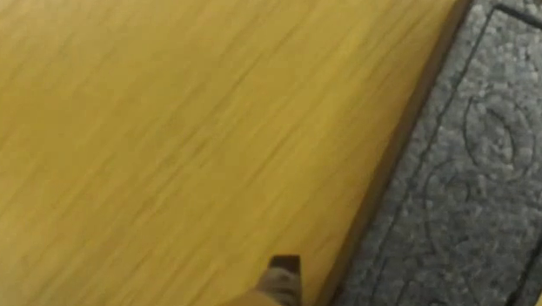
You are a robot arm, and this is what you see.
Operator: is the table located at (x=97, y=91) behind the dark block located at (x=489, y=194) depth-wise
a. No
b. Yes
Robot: b.
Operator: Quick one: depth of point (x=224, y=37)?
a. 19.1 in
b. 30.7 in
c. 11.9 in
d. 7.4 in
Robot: d.
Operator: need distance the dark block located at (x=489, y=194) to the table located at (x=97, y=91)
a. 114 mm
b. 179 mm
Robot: a.
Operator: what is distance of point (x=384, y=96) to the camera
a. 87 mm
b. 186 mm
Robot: b.
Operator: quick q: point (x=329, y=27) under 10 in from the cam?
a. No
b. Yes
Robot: b.
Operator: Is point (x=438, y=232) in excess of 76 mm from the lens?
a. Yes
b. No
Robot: a.
